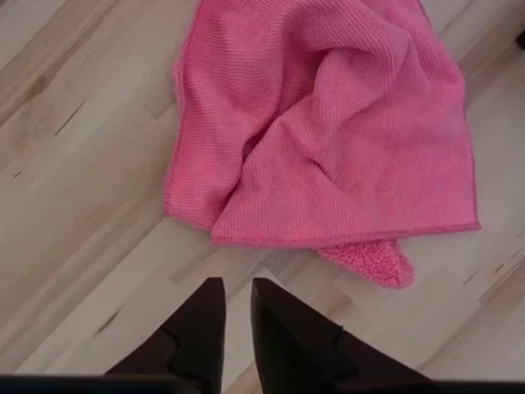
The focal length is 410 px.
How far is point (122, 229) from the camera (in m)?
0.271
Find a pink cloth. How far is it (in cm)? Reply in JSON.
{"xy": [322, 161], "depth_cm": 24.6}
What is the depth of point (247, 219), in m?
0.246
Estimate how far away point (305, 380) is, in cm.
6.7
